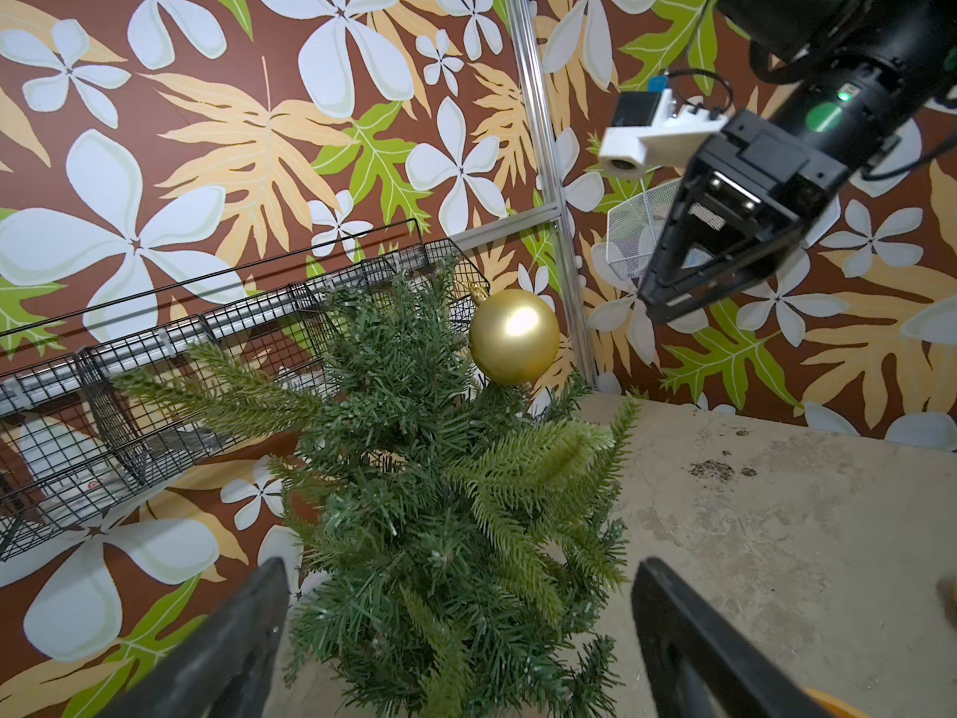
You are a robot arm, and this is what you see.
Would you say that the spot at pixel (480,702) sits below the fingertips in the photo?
Yes

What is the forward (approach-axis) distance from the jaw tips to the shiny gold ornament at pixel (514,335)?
15.3 cm

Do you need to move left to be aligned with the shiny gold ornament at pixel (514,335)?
No

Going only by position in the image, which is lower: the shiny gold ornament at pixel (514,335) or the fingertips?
The fingertips

